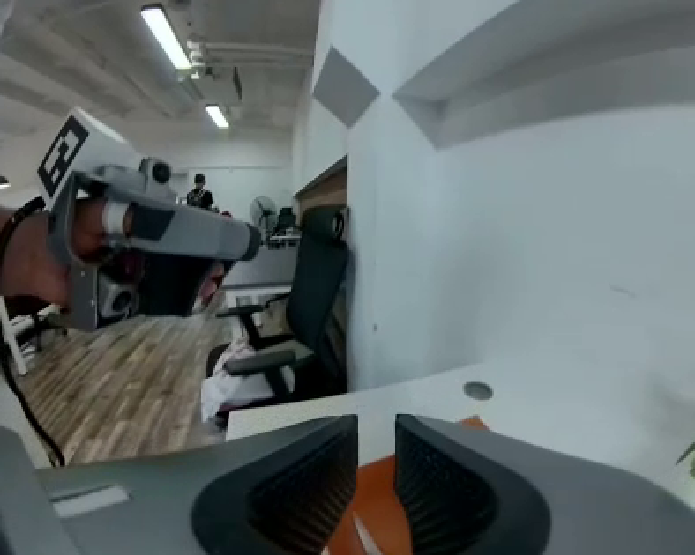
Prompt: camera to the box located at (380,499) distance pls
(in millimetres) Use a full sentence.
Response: The camera is separated from the box located at (380,499) by 312 mm.

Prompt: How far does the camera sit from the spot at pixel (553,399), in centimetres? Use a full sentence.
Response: From the viewpoint of this photo, the spot at pixel (553,399) is 41.0 cm away.

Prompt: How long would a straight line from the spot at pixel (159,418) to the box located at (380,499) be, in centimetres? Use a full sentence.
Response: The direct distance between the spot at pixel (159,418) and the box located at (380,499) works out to 168.3 cm.

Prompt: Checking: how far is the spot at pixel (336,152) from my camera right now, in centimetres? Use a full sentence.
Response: The spot at pixel (336,152) lies at roughly 167.3 cm from the camera.

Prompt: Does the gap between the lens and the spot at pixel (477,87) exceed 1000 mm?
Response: nope

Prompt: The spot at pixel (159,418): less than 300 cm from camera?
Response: yep

